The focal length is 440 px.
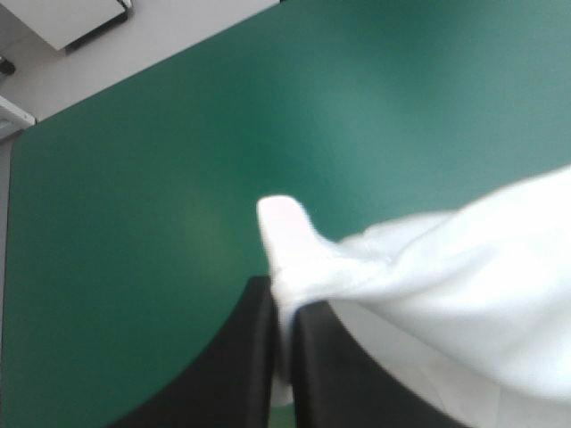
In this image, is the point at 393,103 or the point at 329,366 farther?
the point at 393,103

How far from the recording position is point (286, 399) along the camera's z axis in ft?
0.387

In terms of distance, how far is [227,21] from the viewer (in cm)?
185.1

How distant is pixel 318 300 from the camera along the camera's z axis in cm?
10.1

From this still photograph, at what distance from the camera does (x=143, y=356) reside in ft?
1.395

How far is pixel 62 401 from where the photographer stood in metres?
0.440

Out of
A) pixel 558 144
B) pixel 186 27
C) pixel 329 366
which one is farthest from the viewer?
pixel 186 27

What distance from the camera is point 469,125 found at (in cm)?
40.2

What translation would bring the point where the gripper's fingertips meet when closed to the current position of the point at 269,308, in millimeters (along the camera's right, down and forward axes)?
(-4, -6, -21)

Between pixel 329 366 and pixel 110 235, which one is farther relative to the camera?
pixel 110 235

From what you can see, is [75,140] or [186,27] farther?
[186,27]

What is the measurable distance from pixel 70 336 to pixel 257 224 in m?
0.232

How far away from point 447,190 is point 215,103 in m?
0.286

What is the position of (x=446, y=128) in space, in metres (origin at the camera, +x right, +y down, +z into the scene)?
(0.152, -0.058, 0.408)

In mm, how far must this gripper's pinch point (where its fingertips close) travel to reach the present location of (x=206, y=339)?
315

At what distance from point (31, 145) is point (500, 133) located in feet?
1.941

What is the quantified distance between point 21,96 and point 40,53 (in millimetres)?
258

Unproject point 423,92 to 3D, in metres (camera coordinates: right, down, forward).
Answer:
(0.138, -0.098, 0.433)

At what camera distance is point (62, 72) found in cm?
214.7

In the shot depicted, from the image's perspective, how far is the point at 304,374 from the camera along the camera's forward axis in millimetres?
78

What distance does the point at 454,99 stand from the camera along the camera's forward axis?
41.8cm

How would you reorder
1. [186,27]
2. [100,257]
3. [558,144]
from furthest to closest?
[186,27] → [100,257] → [558,144]

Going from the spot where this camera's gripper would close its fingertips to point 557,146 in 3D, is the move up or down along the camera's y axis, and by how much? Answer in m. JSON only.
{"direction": "up", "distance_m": 0.069}

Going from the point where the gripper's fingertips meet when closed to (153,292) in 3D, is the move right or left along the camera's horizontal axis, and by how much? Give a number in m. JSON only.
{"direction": "left", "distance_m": 0.131}

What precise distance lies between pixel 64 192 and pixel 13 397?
0.772 ft

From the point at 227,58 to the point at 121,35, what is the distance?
177.4 cm

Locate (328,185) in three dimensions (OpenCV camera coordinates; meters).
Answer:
(0.046, -0.006, 0.428)
